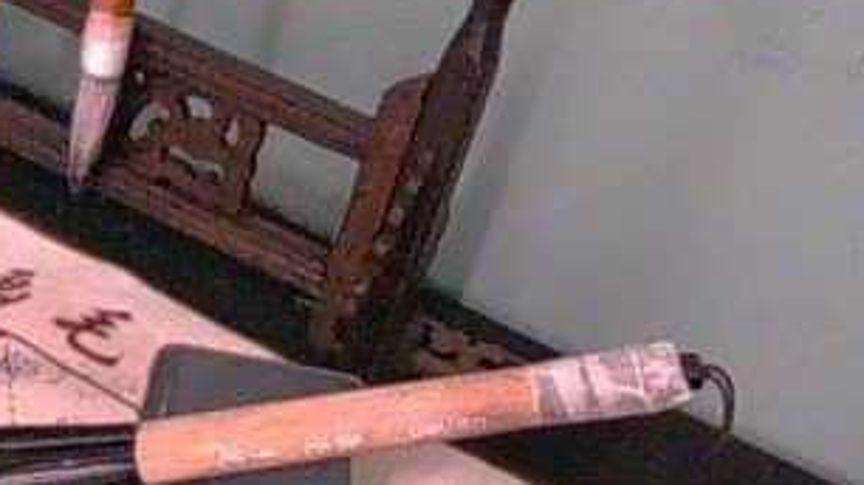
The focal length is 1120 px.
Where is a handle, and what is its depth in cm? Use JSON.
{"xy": [614, 384], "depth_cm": 23.1}
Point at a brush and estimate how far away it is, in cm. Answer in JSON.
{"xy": [105, 40], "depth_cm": 30.9}
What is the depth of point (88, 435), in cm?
22.5
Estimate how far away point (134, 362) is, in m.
0.35
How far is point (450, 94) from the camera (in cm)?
30.0
